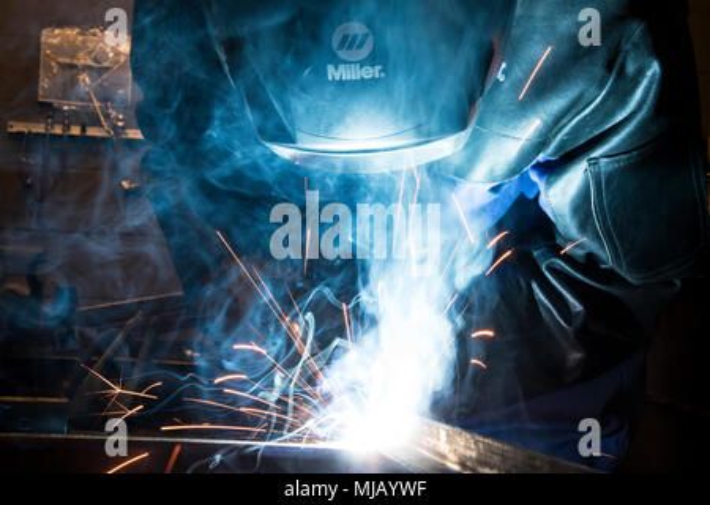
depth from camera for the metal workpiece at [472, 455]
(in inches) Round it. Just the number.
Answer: 18
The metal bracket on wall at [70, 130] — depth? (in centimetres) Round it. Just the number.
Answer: 104
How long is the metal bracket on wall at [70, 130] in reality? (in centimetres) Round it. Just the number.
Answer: 28
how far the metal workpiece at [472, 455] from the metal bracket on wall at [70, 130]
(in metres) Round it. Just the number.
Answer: 1.02
